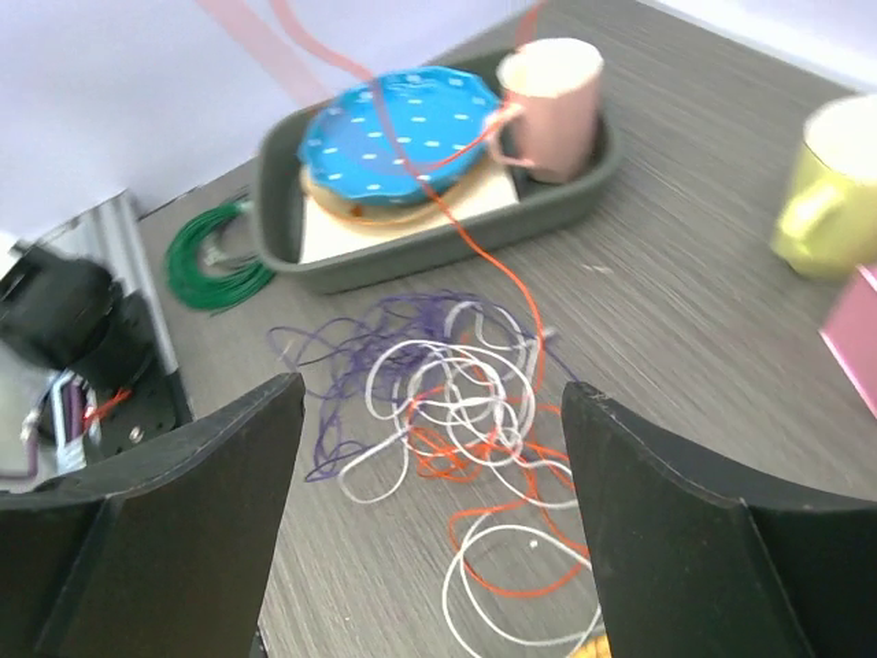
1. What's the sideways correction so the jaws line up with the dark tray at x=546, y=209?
Right 9.2cm
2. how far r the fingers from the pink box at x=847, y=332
35.0cm
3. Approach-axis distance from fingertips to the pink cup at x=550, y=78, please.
38.2cm
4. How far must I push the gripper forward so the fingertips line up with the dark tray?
29.1cm
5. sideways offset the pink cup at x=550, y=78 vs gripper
Right 9.6cm
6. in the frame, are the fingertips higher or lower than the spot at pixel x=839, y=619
Higher
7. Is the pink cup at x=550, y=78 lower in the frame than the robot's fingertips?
No
